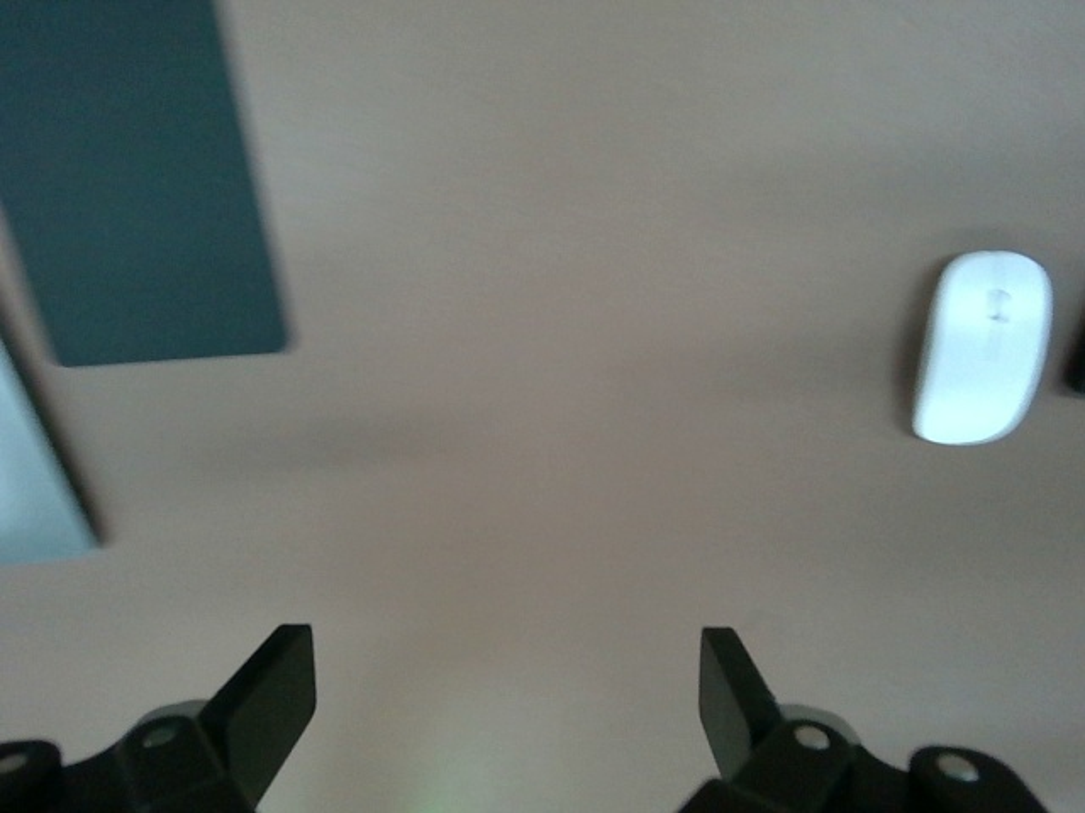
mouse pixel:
(x=982, y=348)
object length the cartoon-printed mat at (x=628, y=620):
no cartoon-printed mat visible
